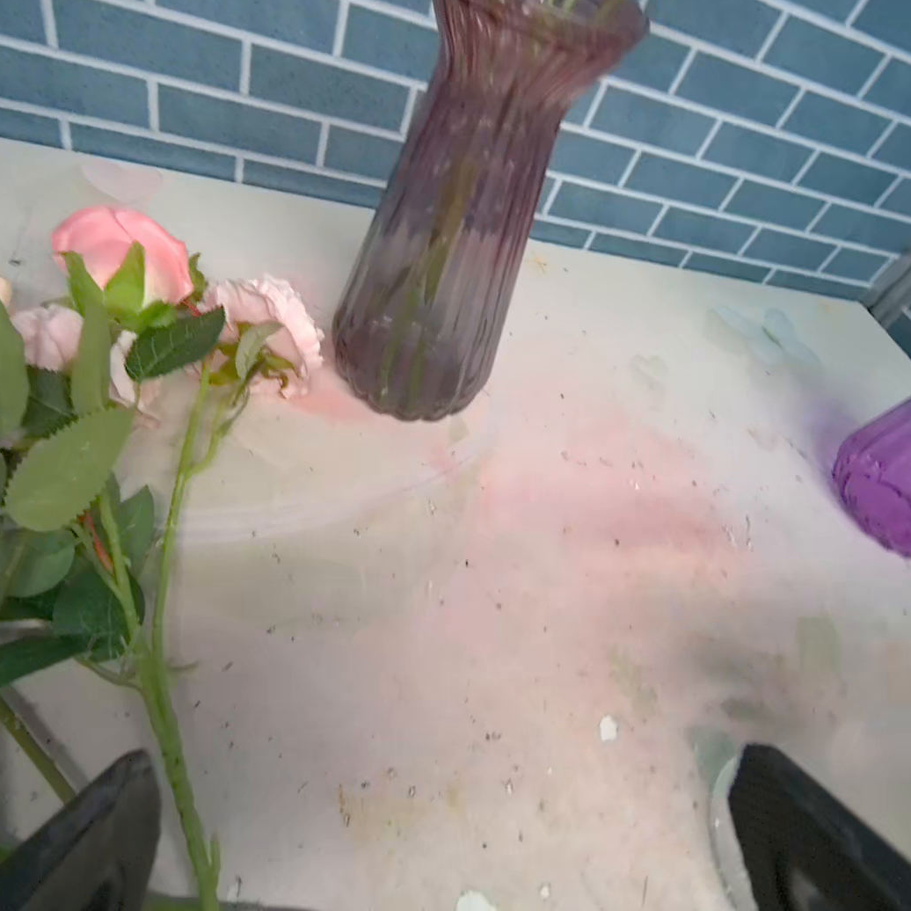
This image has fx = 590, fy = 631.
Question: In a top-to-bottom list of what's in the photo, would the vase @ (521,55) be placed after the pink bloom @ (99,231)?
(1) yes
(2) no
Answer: 2

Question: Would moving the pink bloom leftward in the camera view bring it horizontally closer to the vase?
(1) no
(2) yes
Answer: 1

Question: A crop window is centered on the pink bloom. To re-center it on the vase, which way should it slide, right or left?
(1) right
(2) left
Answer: 1

